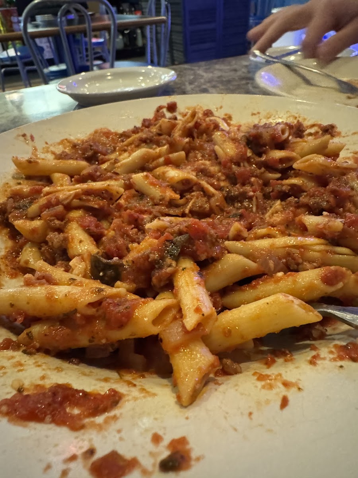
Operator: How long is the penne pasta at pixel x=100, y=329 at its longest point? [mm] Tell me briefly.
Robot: I'd guess 50 mm.
